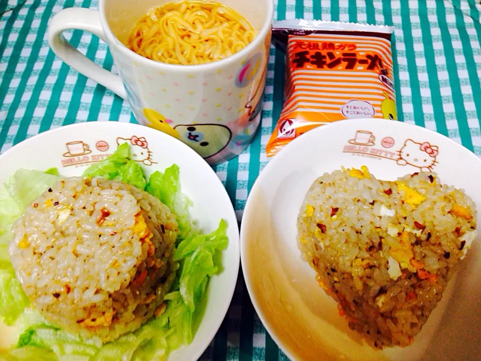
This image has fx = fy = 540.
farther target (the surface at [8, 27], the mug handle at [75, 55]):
the surface at [8, 27]
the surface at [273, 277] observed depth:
335 millimetres
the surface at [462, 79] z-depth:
449 millimetres
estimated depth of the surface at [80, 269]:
303 millimetres
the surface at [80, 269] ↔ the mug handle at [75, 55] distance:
147 millimetres
